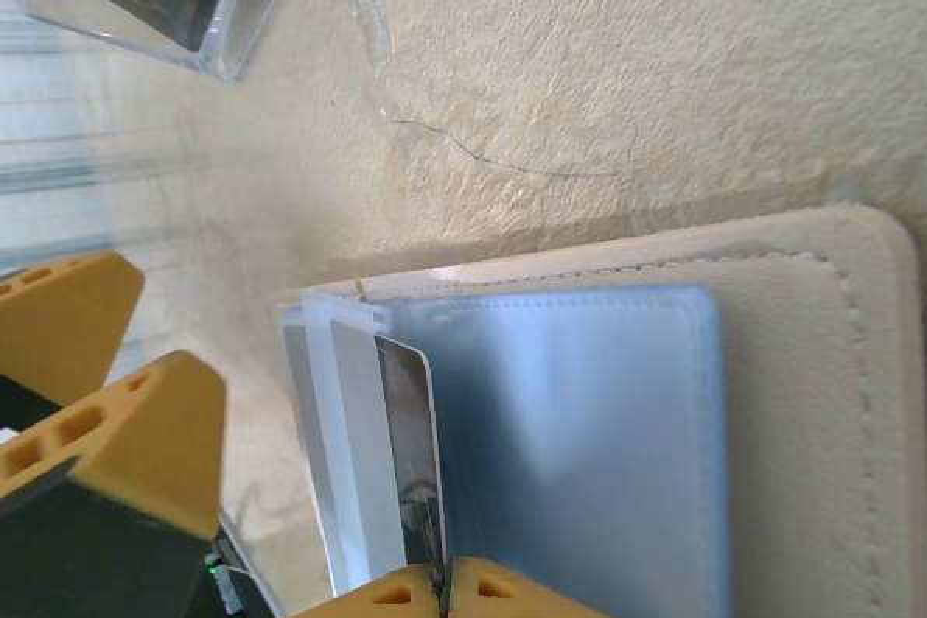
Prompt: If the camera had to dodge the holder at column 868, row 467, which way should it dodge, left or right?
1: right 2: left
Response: 2

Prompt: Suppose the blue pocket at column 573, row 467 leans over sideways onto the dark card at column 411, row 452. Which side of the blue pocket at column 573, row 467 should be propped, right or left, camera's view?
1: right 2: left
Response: 2

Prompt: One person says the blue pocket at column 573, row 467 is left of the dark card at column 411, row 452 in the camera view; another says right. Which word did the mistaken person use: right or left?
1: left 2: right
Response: 1

